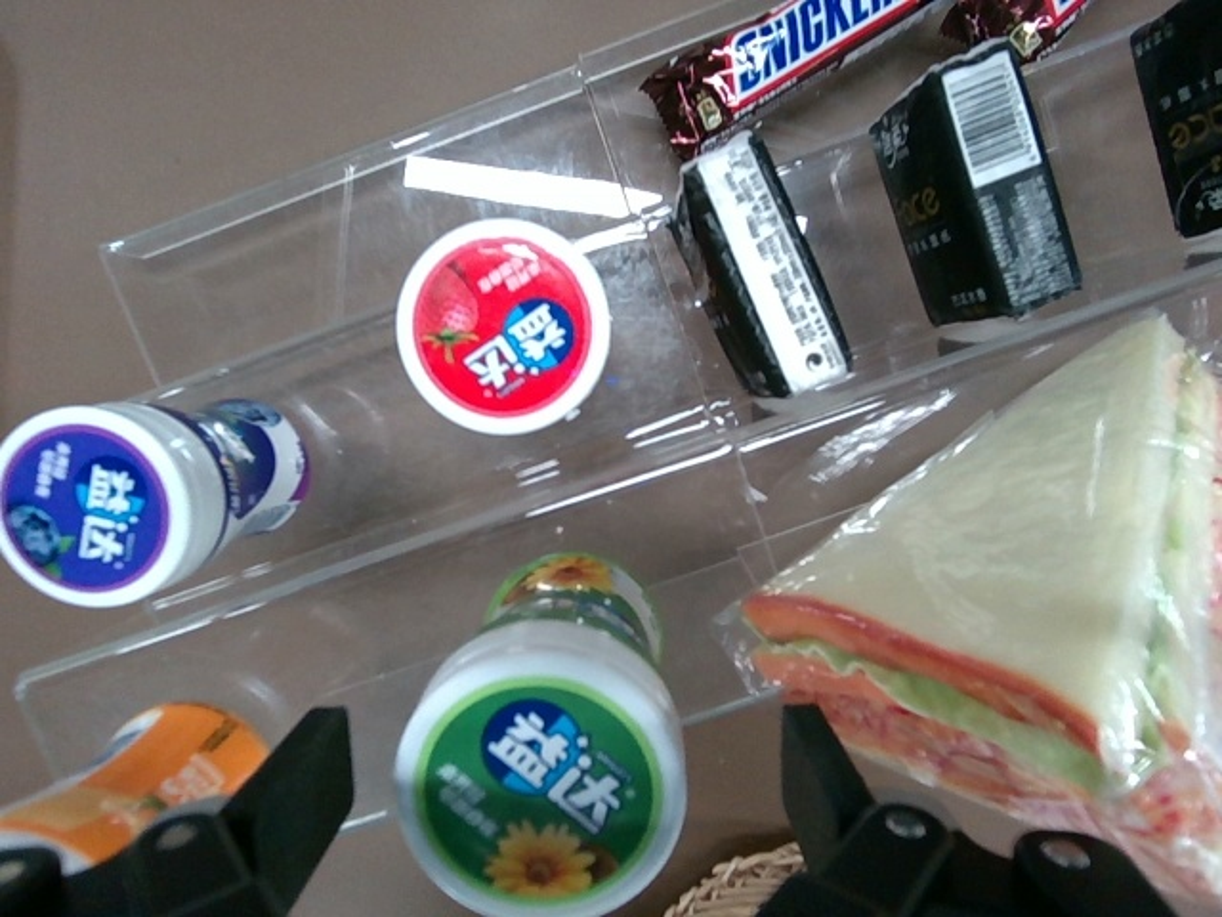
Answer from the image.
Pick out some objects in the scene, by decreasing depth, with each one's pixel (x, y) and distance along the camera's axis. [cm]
clear plastic tray: [283, 293]; 35.5 cm
brown candy bar: [711, 90]; 30.1 cm
black snack box: [764, 295]; 21.2 cm
black snack box: [974, 199]; 20.9 cm
orange bottle: [167, 757]; 19.4 cm
wrapped sandwich: [1018, 623]; 12.8 cm

